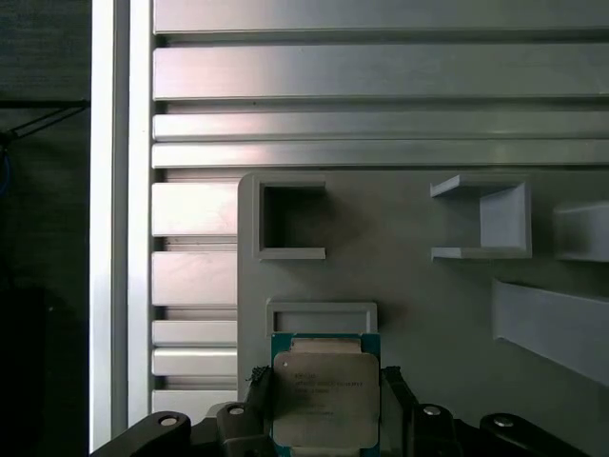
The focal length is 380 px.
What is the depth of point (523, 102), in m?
0.217
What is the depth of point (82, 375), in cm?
105.0
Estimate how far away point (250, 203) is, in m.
0.211
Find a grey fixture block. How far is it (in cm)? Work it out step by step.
Position in the image: (501, 195)
Edge pixels: (481, 174), (481, 258)
Apparent size = 258 − 174 = 84 px
True size ≈ 3.8 cm
Depth = focal length × true size ÷ apparent size = 380 × 3.8 ÷ 84 = 17.2 cm
